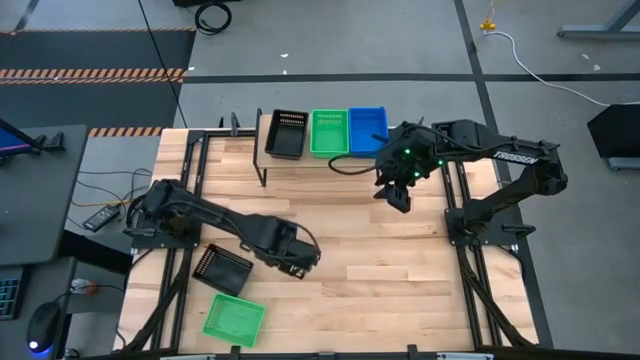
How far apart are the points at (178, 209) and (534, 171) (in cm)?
76.3
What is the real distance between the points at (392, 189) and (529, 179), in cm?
32.5
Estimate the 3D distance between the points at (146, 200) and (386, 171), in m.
0.505
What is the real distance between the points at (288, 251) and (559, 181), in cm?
57.4
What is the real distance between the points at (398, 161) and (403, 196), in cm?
7.6
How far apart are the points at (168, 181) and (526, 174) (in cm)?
80.4
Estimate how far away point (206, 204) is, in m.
0.629
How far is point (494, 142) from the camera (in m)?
0.601
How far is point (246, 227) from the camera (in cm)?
62.3
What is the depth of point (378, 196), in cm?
76.5
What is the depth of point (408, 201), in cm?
68.2
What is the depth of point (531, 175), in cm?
71.7
